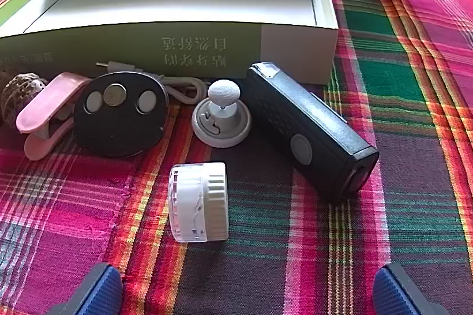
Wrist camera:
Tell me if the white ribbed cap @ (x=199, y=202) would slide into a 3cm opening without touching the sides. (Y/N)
Y
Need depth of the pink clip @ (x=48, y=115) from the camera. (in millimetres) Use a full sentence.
The pink clip @ (x=48, y=115) lies at roughly 143mm from the camera.
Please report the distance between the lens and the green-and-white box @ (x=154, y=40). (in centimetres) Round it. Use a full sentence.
From the lens, the green-and-white box @ (x=154, y=40) is about 17cm away.
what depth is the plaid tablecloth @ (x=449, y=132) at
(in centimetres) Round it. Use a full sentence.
The z-distance from the camera to the plaid tablecloth @ (x=449, y=132) is 17cm.
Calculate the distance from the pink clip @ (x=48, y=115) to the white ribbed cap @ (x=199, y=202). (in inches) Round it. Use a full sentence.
Going straight from the pink clip @ (x=48, y=115) to the white ribbed cap @ (x=199, y=202) covers 4in.
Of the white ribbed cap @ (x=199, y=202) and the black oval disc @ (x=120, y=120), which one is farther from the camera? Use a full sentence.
Of the black oval disc @ (x=120, y=120) and the white ribbed cap @ (x=199, y=202), the one with the larger depth is the black oval disc.
